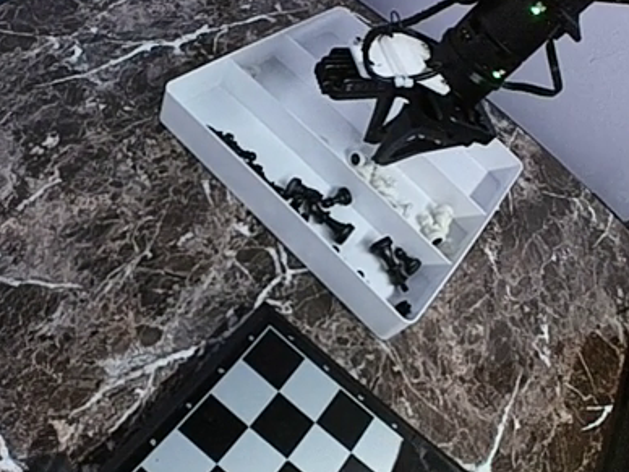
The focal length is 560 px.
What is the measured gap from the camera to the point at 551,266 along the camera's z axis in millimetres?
548

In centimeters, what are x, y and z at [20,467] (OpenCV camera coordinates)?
(-16.4, 13.9, 27.2)

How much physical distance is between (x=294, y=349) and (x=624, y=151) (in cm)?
55.8

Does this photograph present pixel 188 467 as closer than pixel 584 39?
Yes

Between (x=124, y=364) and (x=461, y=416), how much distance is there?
0.835ft

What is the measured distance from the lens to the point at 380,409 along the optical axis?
0.370m

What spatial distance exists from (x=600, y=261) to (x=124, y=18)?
1.898 ft

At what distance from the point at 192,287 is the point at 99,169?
117 millimetres

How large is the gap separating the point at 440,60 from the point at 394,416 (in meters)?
0.260

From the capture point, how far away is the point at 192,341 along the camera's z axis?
35.9 centimetres

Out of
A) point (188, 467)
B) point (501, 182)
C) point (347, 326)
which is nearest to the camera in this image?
point (188, 467)

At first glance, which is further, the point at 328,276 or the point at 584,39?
the point at 584,39

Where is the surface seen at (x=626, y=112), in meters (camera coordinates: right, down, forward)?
(0.410, -0.147, 0.637)

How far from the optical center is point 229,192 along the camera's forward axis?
434 mm

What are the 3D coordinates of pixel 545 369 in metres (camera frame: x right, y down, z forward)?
(0.212, 0.122, 0.473)

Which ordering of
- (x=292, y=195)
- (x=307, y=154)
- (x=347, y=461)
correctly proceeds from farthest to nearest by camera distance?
(x=307, y=154) > (x=292, y=195) > (x=347, y=461)

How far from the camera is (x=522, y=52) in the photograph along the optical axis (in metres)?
0.369

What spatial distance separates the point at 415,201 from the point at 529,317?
6.06 inches

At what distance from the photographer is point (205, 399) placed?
325 mm

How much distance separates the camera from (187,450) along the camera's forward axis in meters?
0.305

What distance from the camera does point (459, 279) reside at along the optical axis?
1.590ft

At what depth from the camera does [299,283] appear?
16.40 inches

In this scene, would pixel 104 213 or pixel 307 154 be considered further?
pixel 307 154
